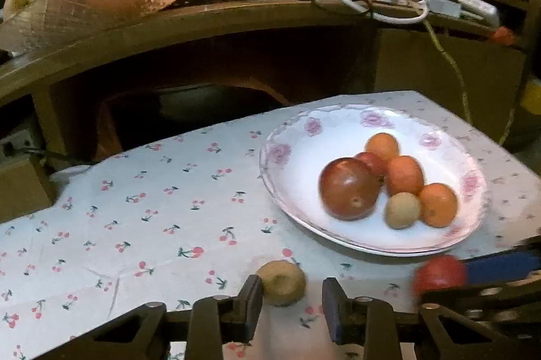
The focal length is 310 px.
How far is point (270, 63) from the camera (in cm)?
38.7
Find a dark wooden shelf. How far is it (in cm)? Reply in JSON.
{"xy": [207, 32], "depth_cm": 24.6}
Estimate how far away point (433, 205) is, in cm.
19.6
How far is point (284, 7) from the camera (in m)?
0.260
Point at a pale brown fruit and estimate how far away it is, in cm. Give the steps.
Pixel: (282, 283)
Edge pixels: (277, 260), (290, 304)
Size in pixels = √((290 - 277)² + (304 - 260)²) = 46 px
True size ≈ 2.6 cm
Depth = focal length × true size / size in pixels = 310 × 2.6 / 46 = 17.5 cm
